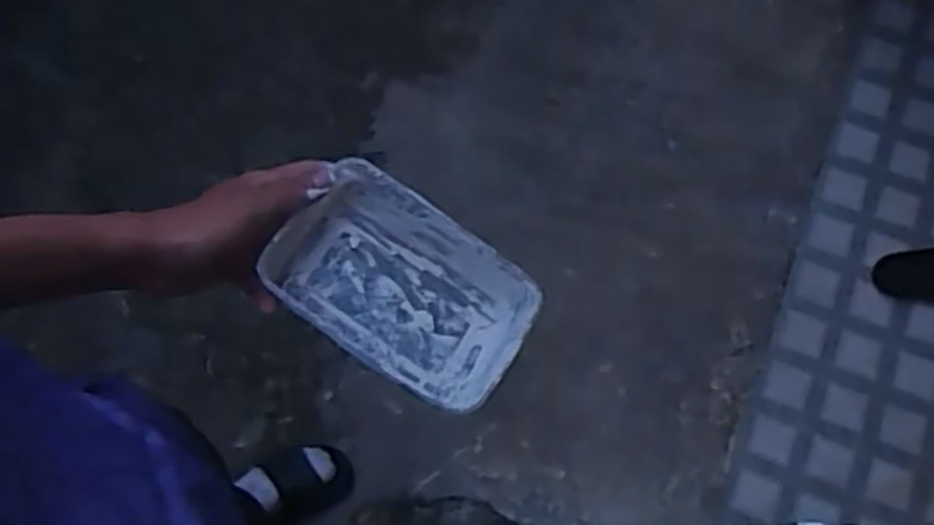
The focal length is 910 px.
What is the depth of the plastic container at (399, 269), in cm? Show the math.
Opposite edges: (293, 215), (508, 369)
True span ≈ 17.7 cm
Span in the image = √((508 - 293)² + (369 - 215)²) = 264 px
Depth = focal length · true span / span in the image = 910 · 17.7 / 264 = 61.0 cm
